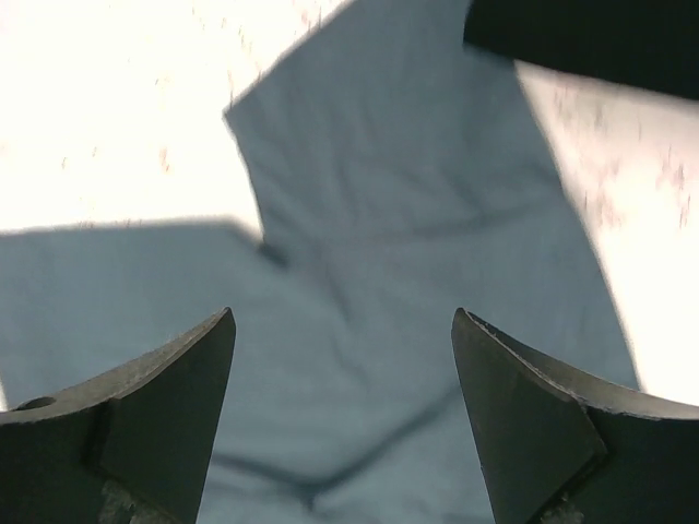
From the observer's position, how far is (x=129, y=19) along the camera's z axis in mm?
342

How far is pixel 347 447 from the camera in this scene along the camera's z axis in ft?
1.24

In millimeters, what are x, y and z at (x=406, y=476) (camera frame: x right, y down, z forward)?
(52, 186, 369)

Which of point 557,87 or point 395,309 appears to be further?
point 395,309

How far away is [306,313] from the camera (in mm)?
358

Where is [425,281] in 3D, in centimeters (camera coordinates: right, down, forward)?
(5.9, 1.4, 32.4)

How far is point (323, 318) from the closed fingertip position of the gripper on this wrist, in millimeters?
208

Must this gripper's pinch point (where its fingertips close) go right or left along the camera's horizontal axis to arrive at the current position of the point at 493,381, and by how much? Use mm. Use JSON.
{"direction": "right", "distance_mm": 39}

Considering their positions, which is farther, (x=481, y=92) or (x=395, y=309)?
(x=395, y=309)

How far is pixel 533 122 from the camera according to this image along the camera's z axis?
0.904 feet

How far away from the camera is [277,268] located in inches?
14.01

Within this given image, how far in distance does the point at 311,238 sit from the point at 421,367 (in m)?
0.14

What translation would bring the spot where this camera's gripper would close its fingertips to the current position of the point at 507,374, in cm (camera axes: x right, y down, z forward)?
(3.9, 0.5, -5.0)

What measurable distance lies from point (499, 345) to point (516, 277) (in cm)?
21.3

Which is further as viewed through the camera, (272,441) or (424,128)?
(272,441)

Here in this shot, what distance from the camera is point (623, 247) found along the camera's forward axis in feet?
0.92

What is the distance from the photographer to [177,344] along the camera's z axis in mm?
112

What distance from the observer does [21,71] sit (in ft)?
1.26

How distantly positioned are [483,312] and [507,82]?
16.0 centimetres

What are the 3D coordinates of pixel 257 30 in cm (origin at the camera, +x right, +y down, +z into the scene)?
(-6.7, -17.4, 31.5)

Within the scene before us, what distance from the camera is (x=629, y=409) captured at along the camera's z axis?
0.217ft

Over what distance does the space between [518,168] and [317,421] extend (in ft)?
0.88

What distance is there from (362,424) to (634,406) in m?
0.32

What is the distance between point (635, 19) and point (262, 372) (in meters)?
0.36

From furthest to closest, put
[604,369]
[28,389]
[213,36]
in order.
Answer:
[28,389]
[213,36]
[604,369]

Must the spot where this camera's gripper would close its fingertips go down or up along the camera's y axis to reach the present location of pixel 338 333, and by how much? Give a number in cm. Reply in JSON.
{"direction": "down", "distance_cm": 3.8}

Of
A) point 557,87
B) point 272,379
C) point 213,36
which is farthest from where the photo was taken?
point 272,379
